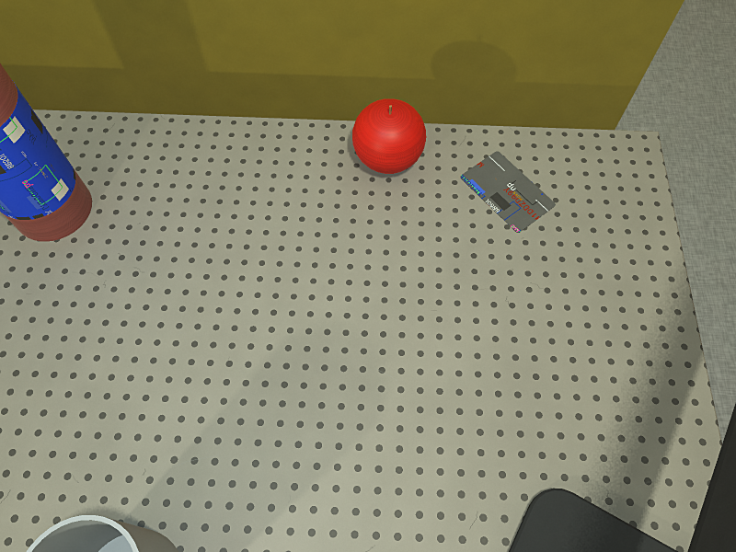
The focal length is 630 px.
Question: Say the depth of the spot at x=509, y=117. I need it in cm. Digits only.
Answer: 81.7

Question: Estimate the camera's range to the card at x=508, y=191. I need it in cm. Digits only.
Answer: 63.6

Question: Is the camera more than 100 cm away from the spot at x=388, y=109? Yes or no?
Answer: No

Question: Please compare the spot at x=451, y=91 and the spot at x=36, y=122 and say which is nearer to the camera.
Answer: spot at x=36, y=122

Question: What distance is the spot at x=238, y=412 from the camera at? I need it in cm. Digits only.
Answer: 53.6

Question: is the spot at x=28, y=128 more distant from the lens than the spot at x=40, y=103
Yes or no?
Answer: No

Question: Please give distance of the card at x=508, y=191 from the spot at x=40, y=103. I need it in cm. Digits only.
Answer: 62.6

